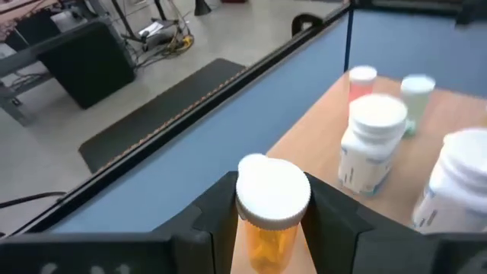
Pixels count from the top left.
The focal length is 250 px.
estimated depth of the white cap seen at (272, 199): 8 cm.
